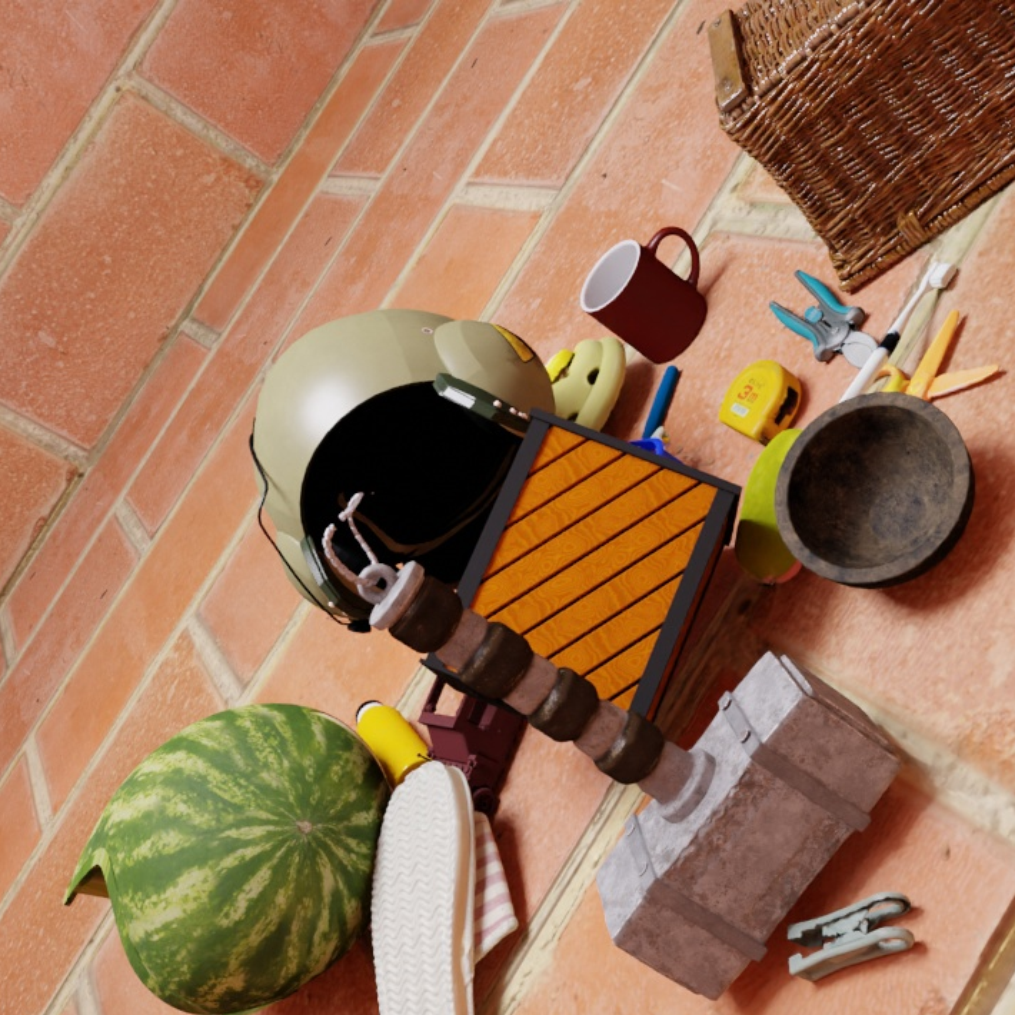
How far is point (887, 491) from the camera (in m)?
0.768
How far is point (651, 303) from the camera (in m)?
1.089
